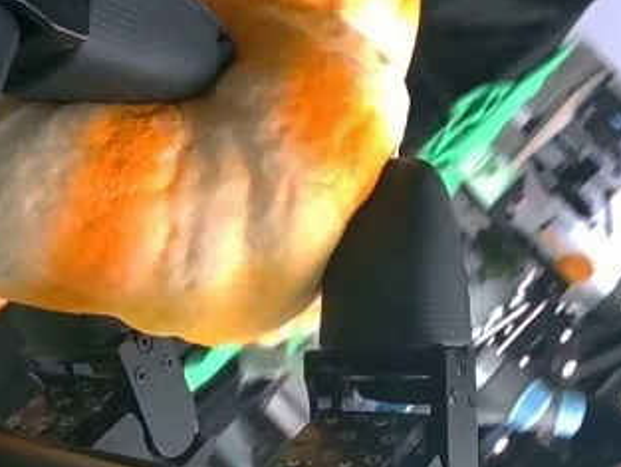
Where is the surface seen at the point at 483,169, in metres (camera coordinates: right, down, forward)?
(0.282, -0.102, 1.264)

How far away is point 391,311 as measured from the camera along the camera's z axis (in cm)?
11.1

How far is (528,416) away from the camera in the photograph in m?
1.152

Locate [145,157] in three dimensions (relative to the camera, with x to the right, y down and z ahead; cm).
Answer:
(-2.0, -0.9, 9.7)

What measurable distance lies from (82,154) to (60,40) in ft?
0.057

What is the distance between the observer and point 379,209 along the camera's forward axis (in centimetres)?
11.4

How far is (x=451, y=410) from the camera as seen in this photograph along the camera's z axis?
4.38 inches

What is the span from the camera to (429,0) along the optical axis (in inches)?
43.92

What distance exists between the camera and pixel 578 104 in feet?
11.176

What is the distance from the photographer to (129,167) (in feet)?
0.315

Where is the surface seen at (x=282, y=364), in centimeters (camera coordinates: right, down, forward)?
(-3.8, 18.2, 105.9)

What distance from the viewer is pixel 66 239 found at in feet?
0.314

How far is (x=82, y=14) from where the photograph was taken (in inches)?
3.20
